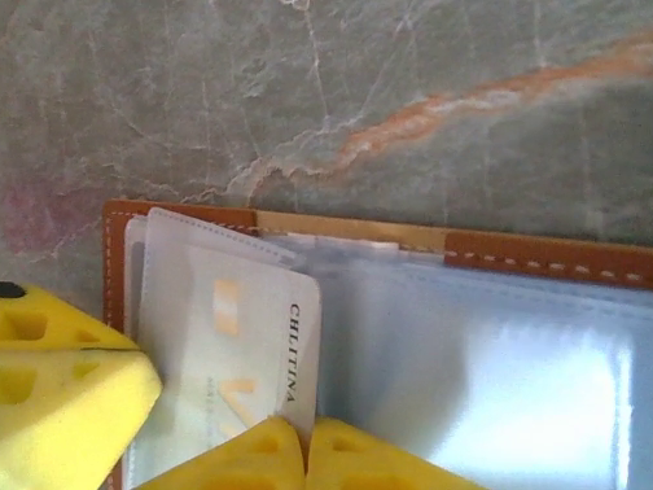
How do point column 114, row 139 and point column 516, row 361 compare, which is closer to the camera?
point column 516, row 361
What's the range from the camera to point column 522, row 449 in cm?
7.4
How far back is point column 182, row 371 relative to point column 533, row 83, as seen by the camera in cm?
4.2
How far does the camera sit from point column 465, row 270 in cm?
7.8
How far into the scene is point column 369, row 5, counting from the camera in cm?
8.7
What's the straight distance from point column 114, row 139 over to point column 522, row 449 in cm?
12.3
